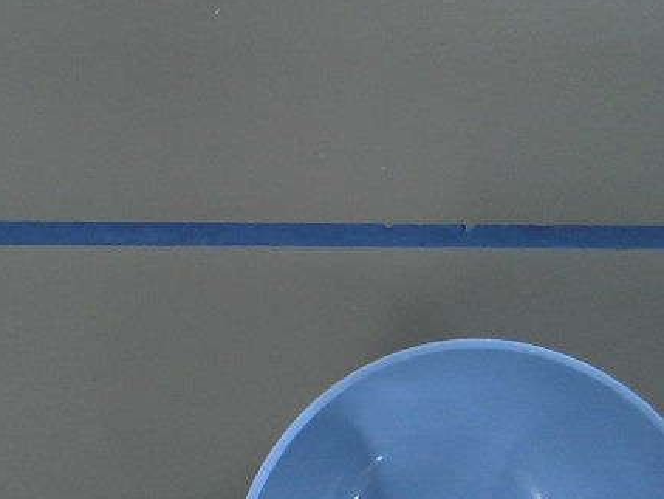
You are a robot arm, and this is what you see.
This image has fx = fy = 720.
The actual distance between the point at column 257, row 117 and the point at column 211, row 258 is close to 0.062 meters.
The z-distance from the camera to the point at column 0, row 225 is 0.282 meters.
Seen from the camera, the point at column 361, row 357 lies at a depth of 0.289 meters.
